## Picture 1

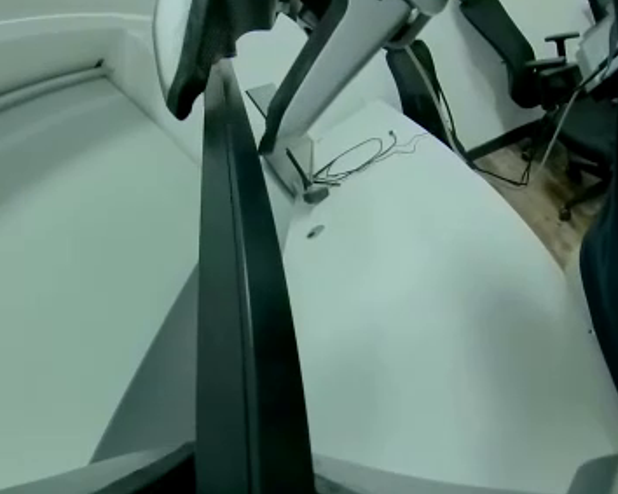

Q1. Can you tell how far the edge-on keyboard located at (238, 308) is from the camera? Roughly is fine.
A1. It's 80 mm away.

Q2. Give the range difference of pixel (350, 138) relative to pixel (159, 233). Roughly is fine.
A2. That's about 576 mm.

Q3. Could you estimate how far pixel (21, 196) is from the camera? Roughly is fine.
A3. Depth: 405 mm.

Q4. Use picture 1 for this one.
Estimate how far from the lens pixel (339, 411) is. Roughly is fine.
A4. About 351 mm from the camera.

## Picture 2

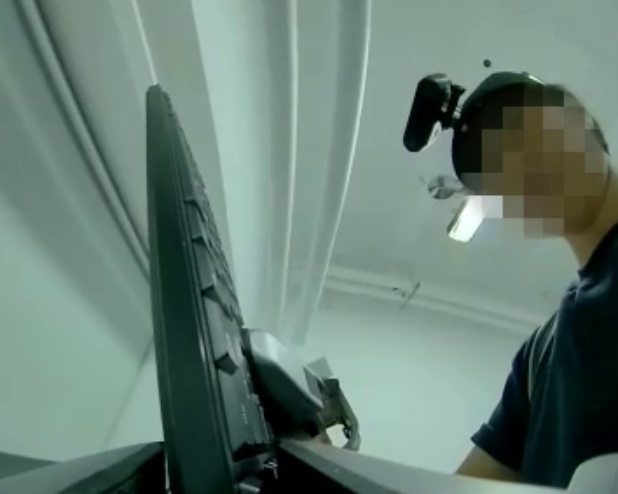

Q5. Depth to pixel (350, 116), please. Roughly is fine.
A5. It's about 841 mm away.

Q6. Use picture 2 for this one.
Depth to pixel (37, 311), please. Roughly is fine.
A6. Around 418 mm.

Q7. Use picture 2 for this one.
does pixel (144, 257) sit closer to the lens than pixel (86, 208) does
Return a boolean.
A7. False

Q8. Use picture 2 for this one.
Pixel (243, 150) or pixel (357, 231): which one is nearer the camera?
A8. The nearer one is pixel (243, 150).

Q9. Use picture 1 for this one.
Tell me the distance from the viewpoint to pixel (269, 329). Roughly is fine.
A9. 79 mm, roughly.

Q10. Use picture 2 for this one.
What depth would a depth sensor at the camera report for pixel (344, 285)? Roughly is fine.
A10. About 2611 mm.

